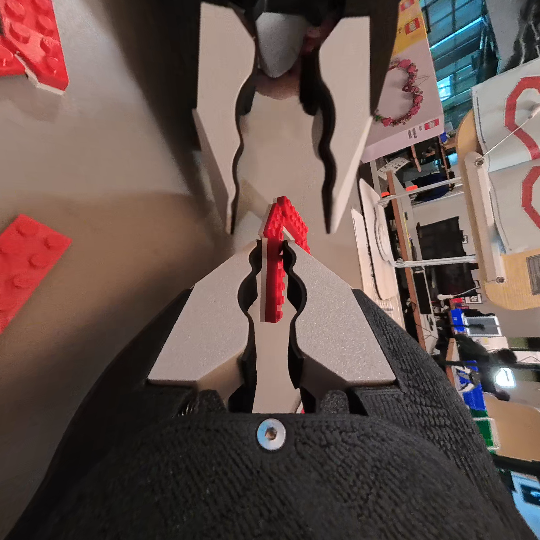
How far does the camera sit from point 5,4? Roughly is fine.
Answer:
around 0.08 meters
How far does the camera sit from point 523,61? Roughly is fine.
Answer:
around 4.45 meters
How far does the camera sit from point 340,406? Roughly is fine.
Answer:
around 0.06 meters
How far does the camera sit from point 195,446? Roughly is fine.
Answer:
around 0.05 meters
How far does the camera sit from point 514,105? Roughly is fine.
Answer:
around 0.32 meters
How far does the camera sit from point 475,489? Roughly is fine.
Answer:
around 0.05 meters
